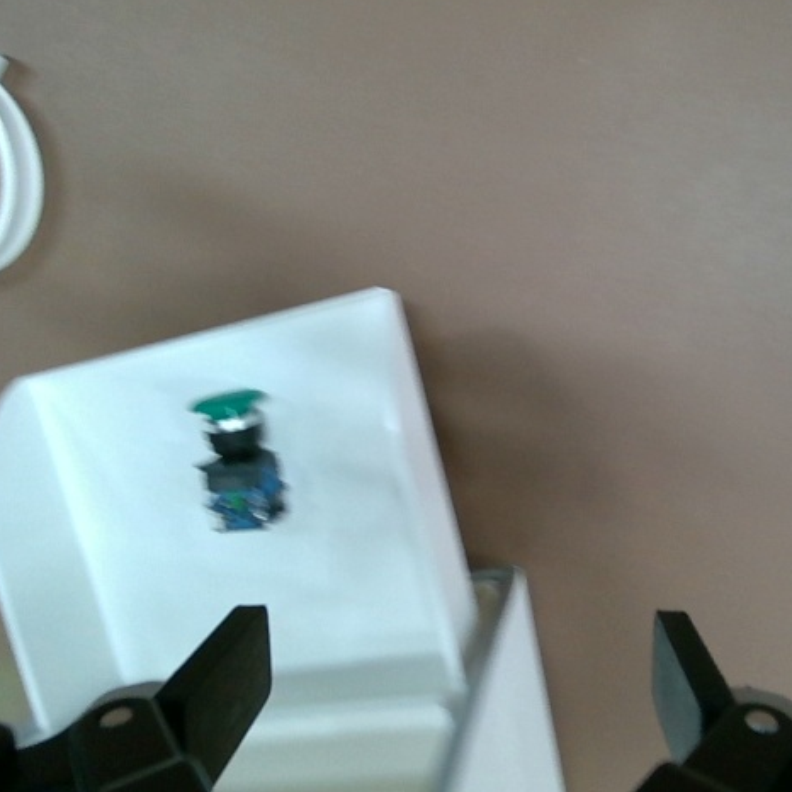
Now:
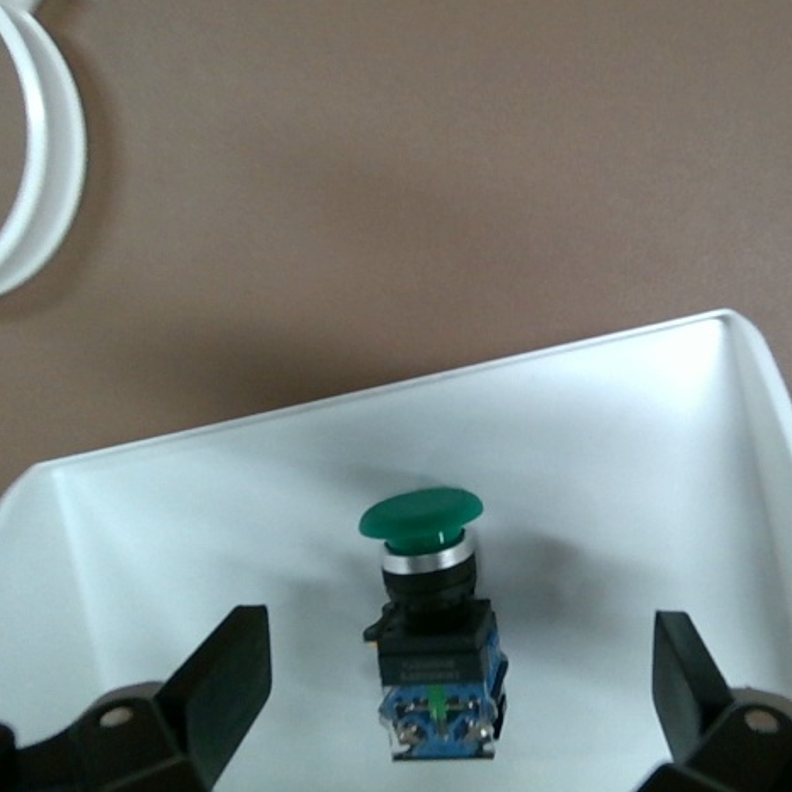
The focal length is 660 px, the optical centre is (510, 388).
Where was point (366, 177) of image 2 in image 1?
[219, 193]
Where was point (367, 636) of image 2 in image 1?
[198, 467]
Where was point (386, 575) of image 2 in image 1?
[206, 433]
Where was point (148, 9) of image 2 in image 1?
[72, 79]
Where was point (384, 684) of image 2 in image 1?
[208, 491]
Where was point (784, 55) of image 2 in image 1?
[469, 112]
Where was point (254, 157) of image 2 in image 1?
[148, 180]
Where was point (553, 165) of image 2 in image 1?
[333, 185]
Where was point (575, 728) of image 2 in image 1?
[334, 524]
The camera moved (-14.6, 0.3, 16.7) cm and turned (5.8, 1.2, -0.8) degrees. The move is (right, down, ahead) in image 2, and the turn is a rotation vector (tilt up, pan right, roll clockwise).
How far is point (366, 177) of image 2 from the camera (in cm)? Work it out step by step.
In image 1: (219, 193)
Lens distortion: small
With the camera's turn undone = (219, 193) rotated by (-5.8, -1.2, 0.8) degrees = (212, 258)
Disparity in x = 212 − 366 = -154 px
Pixels from centre = 212 − 510 = -298 px
Depth = (focal length × move right − pixels from centre × move ahead) / disparity = (660 × (-14.6) − (-298) × 16.7) / (-154) = (-9636 − (-4976.6)) / (-154) = -4659.4 / (-154) = 30.3 cm
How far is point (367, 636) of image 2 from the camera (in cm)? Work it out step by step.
In image 1: (198, 467)
Lens distortion: small
With the camera's turn undone = (198, 467) rotated by (-5.8, -1.2, 0.8) degrees = (174, 532)
Disparity in x = 174 − 367 = -193 px
Pixels from centre = 174 − 510 = -336 px
Depth = (focal length × move right − pixels from centre × move ahead) / disparity = (660 × (-14.6) − (-336) × 16.7) / (-193) = (-9636 − (-5611.2)) / (-193) = -4024.8 / (-193) = 20.9 cm
